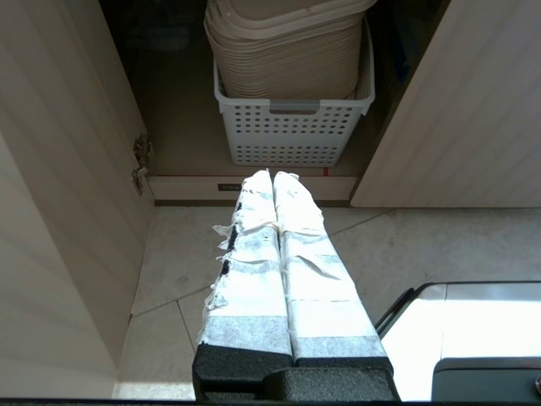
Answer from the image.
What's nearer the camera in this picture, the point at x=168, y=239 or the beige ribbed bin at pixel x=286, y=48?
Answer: beige ribbed bin at pixel x=286, y=48
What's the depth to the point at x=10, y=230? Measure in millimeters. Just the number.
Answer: 307
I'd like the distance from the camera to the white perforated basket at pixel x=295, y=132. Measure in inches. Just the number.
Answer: 25.9
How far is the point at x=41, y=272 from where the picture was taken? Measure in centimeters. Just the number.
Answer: 35.9
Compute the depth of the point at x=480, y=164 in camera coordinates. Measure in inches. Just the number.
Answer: 25.1
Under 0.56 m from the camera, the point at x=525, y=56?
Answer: Yes
